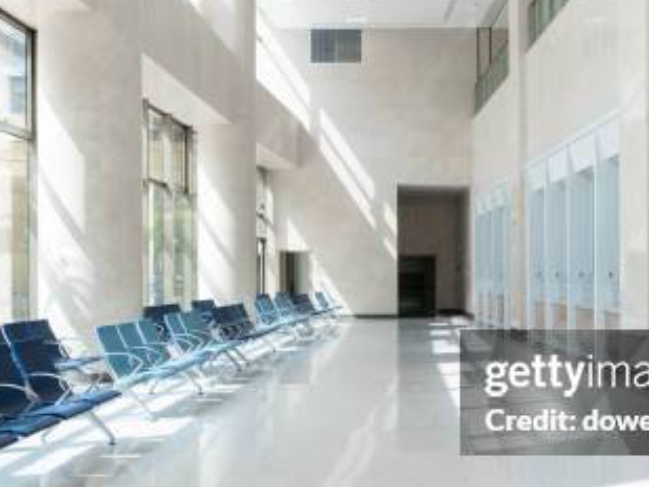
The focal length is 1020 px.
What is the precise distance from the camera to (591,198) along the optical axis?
1394 cm

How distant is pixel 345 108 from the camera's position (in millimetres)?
25985

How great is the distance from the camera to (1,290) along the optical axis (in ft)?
35.5

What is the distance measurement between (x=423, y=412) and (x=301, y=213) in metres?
17.5

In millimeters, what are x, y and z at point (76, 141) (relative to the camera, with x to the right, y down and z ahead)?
(-2533, -1041, 10473)

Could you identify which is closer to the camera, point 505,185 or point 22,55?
point 22,55

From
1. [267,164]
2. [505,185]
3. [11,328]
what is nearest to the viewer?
[11,328]

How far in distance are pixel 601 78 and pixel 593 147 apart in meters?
1.04

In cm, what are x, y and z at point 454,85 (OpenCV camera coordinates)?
(334, -407, 2607)

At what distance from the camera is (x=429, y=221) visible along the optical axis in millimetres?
30277

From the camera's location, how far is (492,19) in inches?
970

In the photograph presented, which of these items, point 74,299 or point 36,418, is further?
point 74,299

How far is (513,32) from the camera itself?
18164 mm

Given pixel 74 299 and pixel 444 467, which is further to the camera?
pixel 74 299

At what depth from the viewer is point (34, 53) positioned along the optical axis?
11.5 metres

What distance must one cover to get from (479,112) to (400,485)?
760 inches

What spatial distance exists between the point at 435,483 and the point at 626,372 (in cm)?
557

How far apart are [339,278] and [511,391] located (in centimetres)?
1567

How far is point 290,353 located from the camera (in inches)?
599

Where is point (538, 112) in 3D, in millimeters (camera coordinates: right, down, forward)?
(3510, -2149, 16620)

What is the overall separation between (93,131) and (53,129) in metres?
0.41

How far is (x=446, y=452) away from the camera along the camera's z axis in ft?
22.4

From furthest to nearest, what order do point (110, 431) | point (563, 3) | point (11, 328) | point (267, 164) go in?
point (267, 164) → point (563, 3) → point (11, 328) → point (110, 431)
